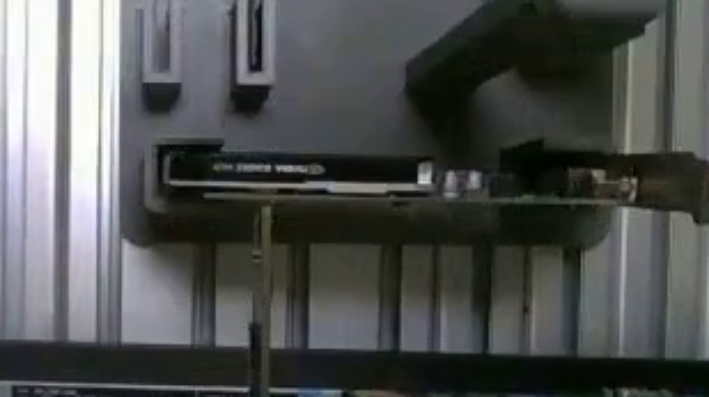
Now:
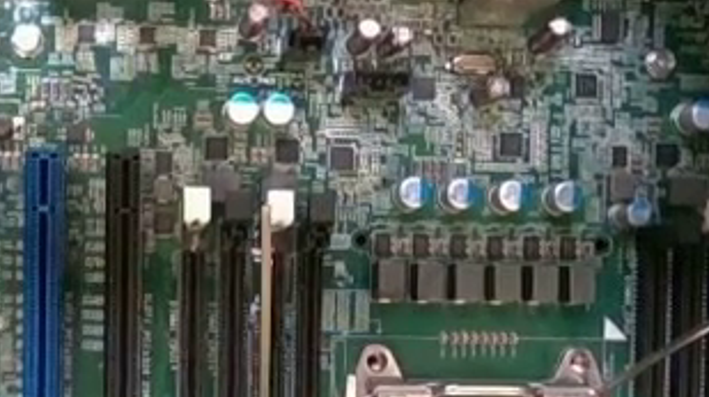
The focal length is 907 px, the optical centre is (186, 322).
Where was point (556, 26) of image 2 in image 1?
out of view
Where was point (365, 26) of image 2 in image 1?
out of view
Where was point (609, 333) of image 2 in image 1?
out of view
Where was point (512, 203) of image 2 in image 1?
out of view
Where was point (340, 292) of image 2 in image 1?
out of view
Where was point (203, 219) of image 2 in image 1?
out of view
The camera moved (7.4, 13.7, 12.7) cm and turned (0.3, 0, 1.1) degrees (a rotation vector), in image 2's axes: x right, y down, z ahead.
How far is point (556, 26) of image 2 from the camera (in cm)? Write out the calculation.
Match in image 1: out of view, so can't triangulate
Depth by eye ≈ 23.0 cm
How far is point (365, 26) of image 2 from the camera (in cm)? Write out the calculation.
Match in image 1: out of view, so can't triangulate
Depth by eye ≈ 22.8 cm
